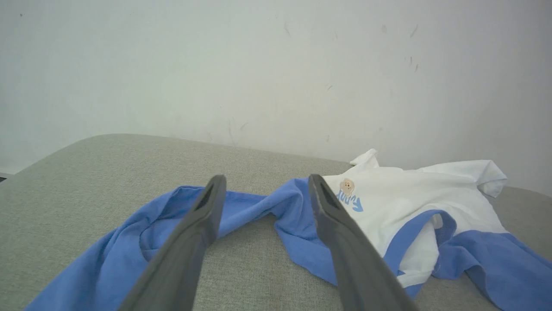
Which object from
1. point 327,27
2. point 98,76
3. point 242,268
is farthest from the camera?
point 98,76

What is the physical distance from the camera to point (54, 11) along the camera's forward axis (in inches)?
18.37

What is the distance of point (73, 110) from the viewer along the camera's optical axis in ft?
1.947

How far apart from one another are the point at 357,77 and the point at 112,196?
51.3cm

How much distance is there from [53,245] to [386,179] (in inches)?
16.56

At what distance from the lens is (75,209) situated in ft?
0.780

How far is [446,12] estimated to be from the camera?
0.412 meters

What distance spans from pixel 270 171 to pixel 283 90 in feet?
0.815

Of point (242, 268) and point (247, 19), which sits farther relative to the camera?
point (247, 19)

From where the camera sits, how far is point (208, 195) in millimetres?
89

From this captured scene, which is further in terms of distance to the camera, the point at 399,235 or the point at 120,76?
the point at 120,76

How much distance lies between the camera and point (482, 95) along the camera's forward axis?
19.12 inches

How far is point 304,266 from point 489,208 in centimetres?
35.9

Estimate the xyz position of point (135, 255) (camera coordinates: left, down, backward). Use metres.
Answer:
(0.112, 0.084, -0.168)

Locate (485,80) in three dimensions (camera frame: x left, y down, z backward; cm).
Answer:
(-49.5, -16.5, -46.8)

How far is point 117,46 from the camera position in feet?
1.638

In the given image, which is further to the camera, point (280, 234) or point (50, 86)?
point (50, 86)

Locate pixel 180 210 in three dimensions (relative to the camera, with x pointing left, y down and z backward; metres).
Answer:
(0.103, 0.065, -0.233)

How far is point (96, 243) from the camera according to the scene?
179mm

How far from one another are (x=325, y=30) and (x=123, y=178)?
0.467 meters

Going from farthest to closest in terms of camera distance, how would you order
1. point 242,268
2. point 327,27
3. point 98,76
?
point 98,76
point 327,27
point 242,268

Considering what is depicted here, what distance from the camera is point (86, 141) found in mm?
410

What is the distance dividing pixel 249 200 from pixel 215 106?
36.1 cm
